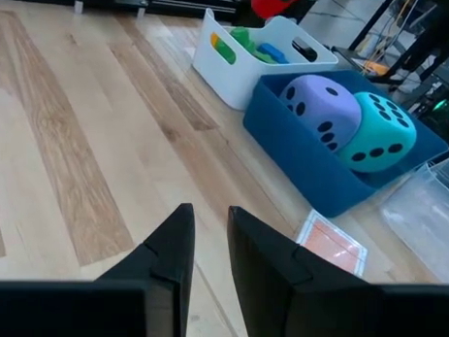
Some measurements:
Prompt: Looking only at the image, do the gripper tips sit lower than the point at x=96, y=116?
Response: yes

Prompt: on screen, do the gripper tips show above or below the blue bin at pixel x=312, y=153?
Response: below

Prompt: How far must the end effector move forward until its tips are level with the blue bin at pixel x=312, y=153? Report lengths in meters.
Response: 0.230

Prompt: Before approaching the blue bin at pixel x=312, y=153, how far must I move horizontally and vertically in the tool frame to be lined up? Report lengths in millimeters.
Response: right by 131; down by 55

